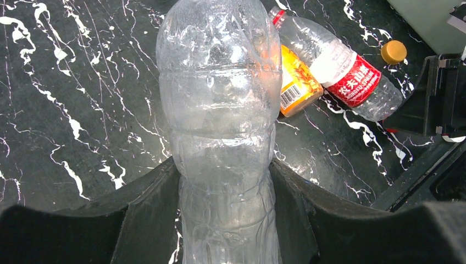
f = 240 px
Question: If I put my fingers on the right side of the bottle at (218,54), from the camera's view, are they between the bottle at (218,54) and the orange-yellow cap at (393,49)?
Answer: Yes.

Question: Coming at the bottle at (218,54) from the side opposite the orange-yellow cap at (393,49): is that the left or right in the camera image?
Answer: Left.

Question: If a sensor reports each object's distance from the lens in meters, which reading would be lower, the orange-yellow cap at (393,49) or the bottle at (218,54)?
Answer: The bottle.

Question: Judging sizes from this photo as if everything were the same distance away, would you underestimate or overestimate the size of the bottle at (218,54) relative to the orange-yellow cap at (393,49)?
Answer: Overestimate.

